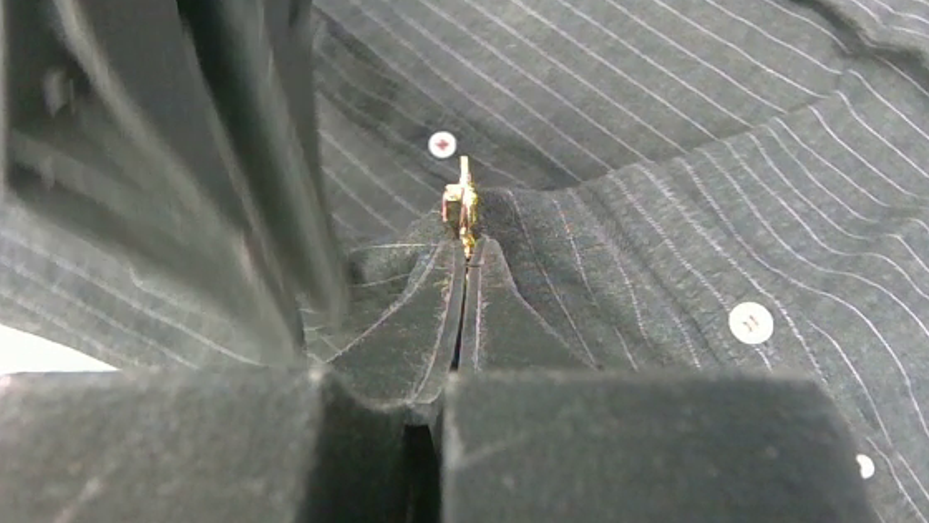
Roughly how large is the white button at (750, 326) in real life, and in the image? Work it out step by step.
Real size: about 1.4 cm
Edge pixels: (750, 303), (750, 344)
Size in pixels = 344 - 303 = 41 px
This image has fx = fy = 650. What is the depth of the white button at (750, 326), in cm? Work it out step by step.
Distance from the camera = focal length * real size / size in pixels = 650 * 1.4 / 41 = 22.2 cm
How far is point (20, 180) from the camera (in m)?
0.145
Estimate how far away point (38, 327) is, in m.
0.310
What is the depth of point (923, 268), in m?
0.232
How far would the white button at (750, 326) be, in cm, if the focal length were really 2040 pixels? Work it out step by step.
Distance from the camera = focal length * real size / size in pixels = 2040 * 1.4 / 41 = 69.7 cm
